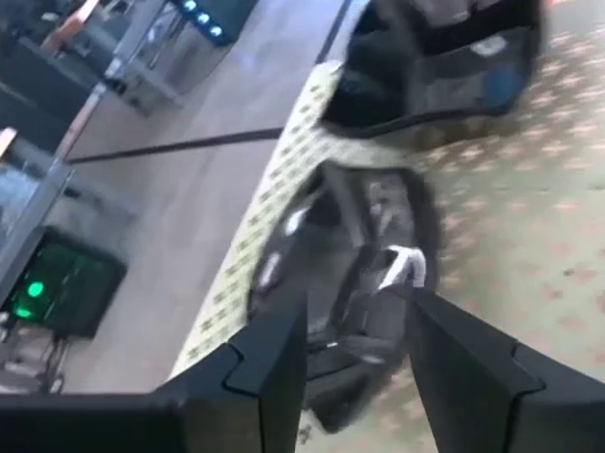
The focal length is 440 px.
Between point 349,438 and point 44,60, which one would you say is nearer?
point 349,438

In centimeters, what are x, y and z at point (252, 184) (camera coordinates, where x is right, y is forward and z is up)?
(-24.5, 218.3, 20.9)

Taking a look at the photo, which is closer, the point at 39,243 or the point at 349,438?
the point at 349,438

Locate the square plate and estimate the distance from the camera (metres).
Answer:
[436, 56], 0.207 metres

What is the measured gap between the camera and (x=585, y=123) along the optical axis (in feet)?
0.49

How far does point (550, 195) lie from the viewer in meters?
0.15

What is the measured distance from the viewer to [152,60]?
3.63 meters

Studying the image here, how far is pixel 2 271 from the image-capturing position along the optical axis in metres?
2.33

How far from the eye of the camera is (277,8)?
10.112ft

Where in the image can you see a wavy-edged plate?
(350,270)

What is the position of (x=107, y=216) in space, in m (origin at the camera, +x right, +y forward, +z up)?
(-1.354, 3.077, 0.069)

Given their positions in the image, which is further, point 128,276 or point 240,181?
point 128,276

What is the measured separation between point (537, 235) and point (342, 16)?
8.456ft

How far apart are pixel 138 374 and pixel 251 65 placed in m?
1.99

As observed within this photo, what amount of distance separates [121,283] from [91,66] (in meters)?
1.98

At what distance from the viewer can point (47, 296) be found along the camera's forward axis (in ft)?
7.88

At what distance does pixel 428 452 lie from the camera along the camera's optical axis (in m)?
0.13

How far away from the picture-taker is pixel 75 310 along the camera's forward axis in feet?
8.11

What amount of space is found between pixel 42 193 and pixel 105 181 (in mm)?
958
